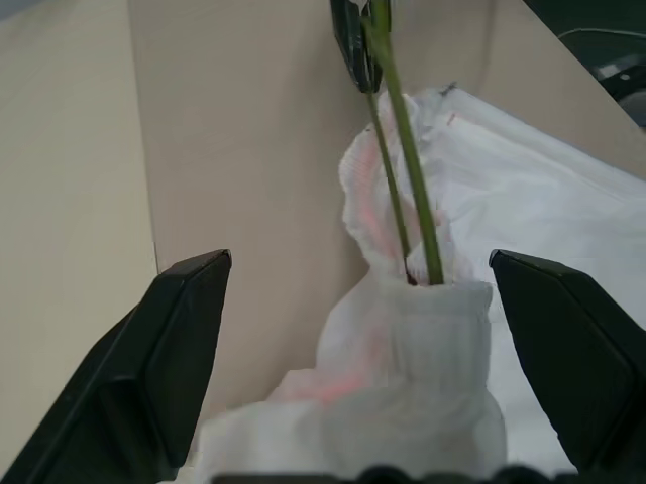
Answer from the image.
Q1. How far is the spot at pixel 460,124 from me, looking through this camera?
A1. about 27.9 cm

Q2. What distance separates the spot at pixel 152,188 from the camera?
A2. about 35.5 cm

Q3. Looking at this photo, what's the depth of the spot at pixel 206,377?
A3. about 8.2 cm

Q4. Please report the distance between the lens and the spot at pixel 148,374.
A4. about 5.9 cm

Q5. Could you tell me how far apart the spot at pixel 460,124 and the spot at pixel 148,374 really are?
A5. about 27.3 cm

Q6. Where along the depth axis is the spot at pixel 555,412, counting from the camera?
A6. about 7.7 cm

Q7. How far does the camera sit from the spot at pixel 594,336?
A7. about 6.6 cm

